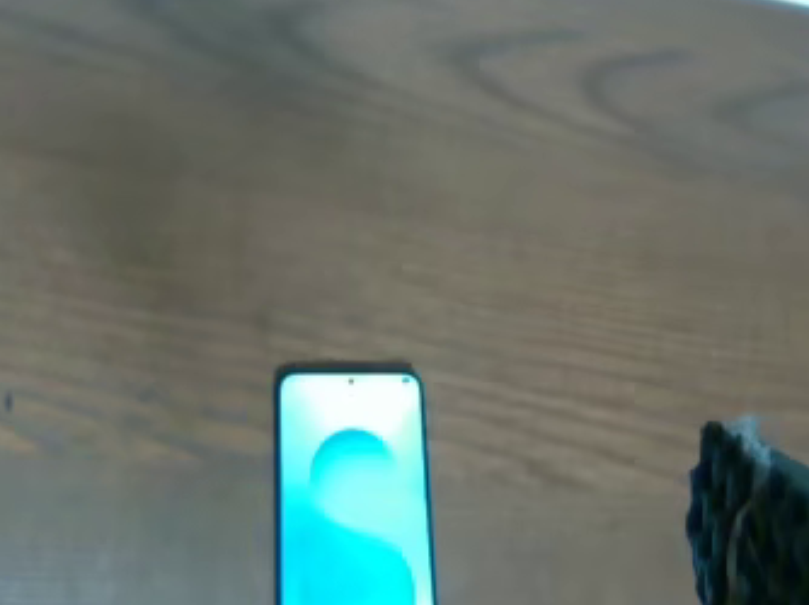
**Is the phone at (x=354, y=487) still farther away than 90mm along the line the tool tip is pointing? Return JSON.**
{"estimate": true}

**Relative to the gripper, is the phone at (x=354, y=487) on the left? Return JSON.**
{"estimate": false}

**How far up or down in the gripper frame must the TCP shift to be aligned with the phone at (x=354, y=487) (millimeters)? Return JSON. Use signs: + is down.**
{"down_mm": 215}

